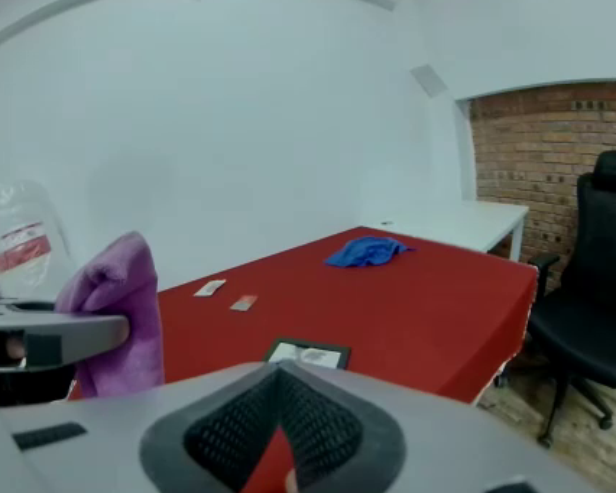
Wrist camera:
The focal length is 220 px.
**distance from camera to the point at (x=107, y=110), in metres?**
approx. 0.546 metres

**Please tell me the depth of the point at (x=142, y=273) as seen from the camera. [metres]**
approx. 0.126 metres

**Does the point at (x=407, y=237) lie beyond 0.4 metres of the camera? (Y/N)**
Y

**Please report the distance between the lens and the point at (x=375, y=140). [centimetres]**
approx. 111.9 centimetres

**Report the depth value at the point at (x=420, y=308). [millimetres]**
approx. 465 millimetres

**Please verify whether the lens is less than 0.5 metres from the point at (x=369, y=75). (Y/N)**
N

